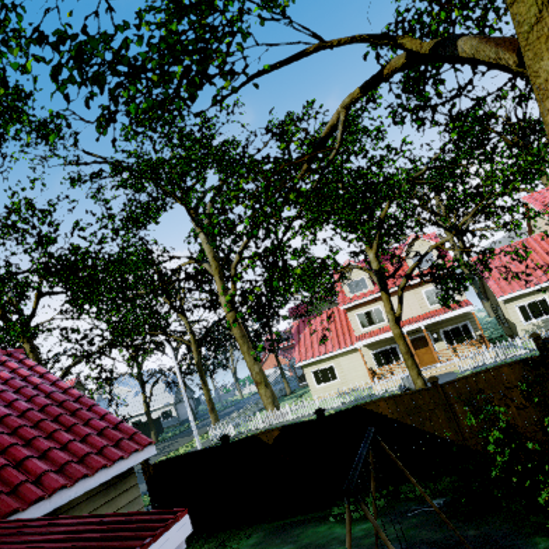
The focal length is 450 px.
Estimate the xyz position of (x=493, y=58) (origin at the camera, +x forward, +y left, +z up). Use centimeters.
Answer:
(355, -161, 163)

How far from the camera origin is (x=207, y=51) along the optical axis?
4364 millimetres

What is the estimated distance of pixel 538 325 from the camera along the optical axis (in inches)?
1290

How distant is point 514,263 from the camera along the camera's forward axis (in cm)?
3477

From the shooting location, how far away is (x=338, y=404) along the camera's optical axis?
104 feet

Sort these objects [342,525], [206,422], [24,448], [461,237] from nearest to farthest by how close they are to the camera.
[24,448] → [342,525] → [461,237] → [206,422]

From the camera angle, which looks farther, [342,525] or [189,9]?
[342,525]

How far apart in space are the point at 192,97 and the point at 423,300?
105ft

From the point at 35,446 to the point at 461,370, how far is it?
27.4m

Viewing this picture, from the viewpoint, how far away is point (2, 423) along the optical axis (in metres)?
8.32

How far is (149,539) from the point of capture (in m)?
3.69

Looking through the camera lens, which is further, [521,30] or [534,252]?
[534,252]

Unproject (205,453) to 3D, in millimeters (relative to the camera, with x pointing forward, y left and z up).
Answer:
(13759, 2221, -5447)

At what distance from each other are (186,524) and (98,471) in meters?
5.13

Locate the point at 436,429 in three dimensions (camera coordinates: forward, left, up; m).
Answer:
(12.09, -3.96, -3.88)

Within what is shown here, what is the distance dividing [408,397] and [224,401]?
69626 mm

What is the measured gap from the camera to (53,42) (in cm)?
437

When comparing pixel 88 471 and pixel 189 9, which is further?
pixel 88 471

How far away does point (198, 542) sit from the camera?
42.6 ft

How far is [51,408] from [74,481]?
7.76 feet

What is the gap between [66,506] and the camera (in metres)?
7.97

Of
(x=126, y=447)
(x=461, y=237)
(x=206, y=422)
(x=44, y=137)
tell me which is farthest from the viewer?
(x=206, y=422)

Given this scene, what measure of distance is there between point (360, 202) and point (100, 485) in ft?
40.1
